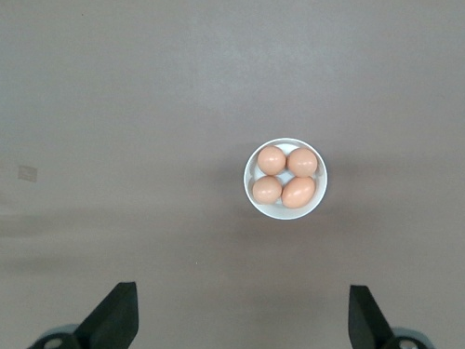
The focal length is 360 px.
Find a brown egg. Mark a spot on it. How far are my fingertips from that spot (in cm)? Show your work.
Where the fingertips would meet: at (246, 292), depth ≈ 16.4 cm
Brown egg: at (298, 193), depth ≈ 51.2 cm
Forward = object depth - fingertip depth = 51.2 - 16.4 = 34.8 cm
Right of the fingertips ≈ 5.0 cm
Down from the fingertips ≈ -1.5 cm
Distance = √(forward² + right² + down²) = √(34.8² + 5.0² + (-1.5)²) = 35.2 cm
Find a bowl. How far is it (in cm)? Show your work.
Location: (277, 210)
Edge pixels: (244, 178), (326, 178)
Apparent size = 326 - 244 = 82 px
Physical size ≈ 12.1 cm
Depth = focal length × physical size / apparent size = 360 × 12.1 / 82 = 53.1 cm
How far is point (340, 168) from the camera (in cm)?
56.1
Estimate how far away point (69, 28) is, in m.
0.53
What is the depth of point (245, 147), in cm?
55.8
